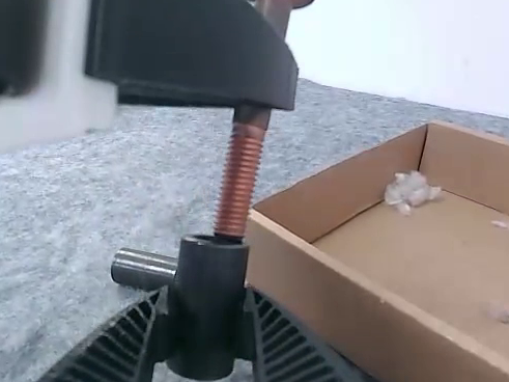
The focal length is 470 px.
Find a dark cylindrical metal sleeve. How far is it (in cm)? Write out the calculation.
Location: (206, 294)
Endpoints: (193, 379), (215, 237)
Size in pixels = sqrt((215 - 193)^2 + (379 - 237)^2) = 144 px
Physical size ≈ 3.5 cm
Depth = focal length * physical size / size in pixels = 470 * 3.5 / 144 = 11.4 cm
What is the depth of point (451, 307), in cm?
20.0
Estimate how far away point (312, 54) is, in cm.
42.7
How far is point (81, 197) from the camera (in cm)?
28.8
